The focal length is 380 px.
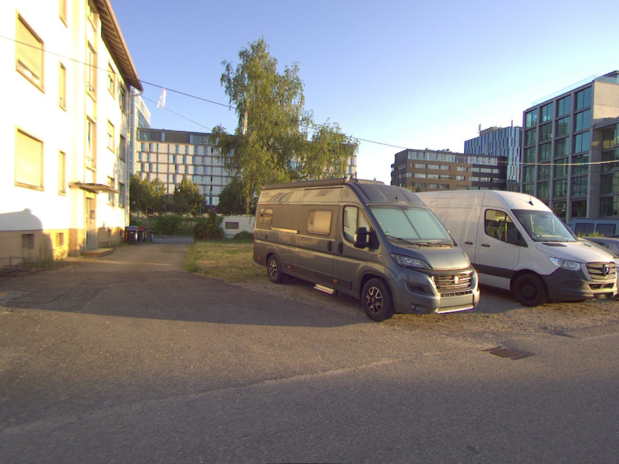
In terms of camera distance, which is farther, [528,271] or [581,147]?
[581,147]

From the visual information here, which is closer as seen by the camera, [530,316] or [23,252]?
[530,316]

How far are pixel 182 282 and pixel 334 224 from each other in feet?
12.4

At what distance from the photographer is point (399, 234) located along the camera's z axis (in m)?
6.78

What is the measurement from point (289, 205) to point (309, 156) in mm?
15152

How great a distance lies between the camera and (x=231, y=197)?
75421 millimetres

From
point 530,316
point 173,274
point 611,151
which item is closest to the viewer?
point 530,316

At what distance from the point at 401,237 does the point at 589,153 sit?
71146 mm

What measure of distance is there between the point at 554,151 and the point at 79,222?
3078 inches

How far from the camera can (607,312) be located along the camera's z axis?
786 cm

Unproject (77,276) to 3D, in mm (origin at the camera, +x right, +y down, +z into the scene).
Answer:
(-5124, 947, 8390)

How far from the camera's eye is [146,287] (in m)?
7.78

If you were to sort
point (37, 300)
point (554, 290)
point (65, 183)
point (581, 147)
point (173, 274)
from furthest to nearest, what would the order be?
point (581, 147)
point (65, 183)
point (173, 274)
point (554, 290)
point (37, 300)

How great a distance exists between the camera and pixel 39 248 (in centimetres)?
1128

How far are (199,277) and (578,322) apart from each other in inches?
323

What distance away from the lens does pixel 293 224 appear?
29.7ft

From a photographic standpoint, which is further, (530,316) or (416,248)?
(530,316)

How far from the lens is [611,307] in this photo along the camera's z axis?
27.4 feet

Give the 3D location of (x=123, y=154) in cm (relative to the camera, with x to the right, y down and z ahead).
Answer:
(-1168, -472, 2392)

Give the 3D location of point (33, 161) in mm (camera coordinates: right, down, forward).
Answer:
(-8006, -1979, 11013)

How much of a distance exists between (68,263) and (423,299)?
9645 mm

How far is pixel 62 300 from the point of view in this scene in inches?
241

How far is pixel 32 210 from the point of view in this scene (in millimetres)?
10701
